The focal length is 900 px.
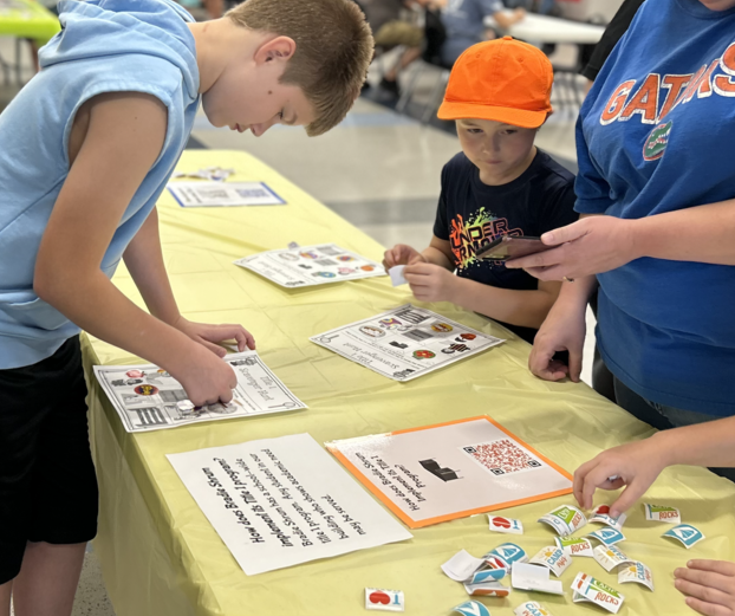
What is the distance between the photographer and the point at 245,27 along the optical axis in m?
1.20

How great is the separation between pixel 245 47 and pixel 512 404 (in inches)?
26.6

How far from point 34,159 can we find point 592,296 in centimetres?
106

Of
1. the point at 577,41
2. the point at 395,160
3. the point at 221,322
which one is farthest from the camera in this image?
the point at 577,41

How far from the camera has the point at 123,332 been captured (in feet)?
3.72

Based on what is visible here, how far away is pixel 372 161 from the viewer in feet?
18.3

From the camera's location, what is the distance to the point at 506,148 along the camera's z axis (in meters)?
1.70

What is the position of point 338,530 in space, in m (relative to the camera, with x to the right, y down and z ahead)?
(-0.04, 0.26, 1.07)

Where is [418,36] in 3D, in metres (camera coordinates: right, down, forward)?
(0.40, -2.15, 7.06)

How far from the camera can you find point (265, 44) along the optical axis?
119 cm

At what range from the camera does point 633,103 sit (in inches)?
49.9

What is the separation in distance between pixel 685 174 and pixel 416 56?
6535 mm

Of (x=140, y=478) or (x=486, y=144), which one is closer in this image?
(x=140, y=478)

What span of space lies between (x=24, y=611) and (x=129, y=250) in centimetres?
60

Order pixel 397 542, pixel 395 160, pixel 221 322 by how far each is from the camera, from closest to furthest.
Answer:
pixel 397 542, pixel 221 322, pixel 395 160

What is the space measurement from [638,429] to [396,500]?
1.47 ft

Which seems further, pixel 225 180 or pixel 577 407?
pixel 225 180

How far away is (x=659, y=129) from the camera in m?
1.21

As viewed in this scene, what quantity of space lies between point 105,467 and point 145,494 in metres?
0.29

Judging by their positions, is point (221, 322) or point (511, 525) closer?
point (511, 525)

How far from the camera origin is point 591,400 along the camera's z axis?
4.79 feet

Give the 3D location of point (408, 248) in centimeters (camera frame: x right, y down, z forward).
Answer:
(8, -12, 187)

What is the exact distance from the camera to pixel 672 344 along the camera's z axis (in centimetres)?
130
